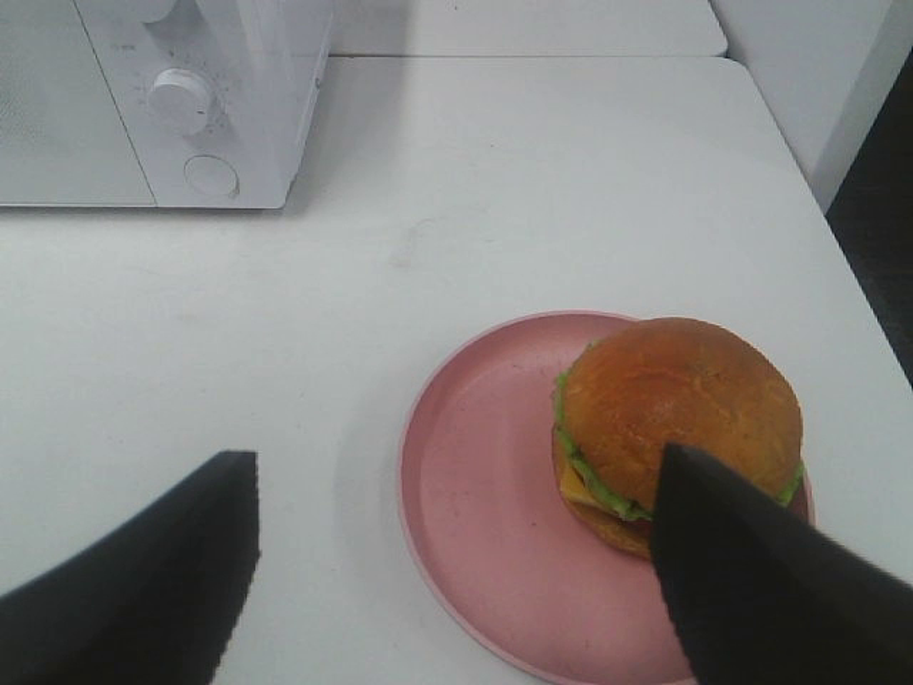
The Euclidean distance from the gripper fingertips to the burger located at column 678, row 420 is 7.9in.
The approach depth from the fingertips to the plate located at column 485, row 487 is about 8.7in.
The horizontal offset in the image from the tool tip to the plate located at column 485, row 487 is 0.8in right.
